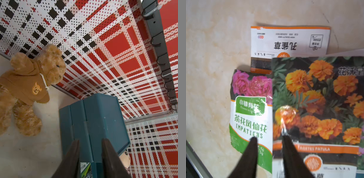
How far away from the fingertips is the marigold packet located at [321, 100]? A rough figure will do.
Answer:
8 centimetres.
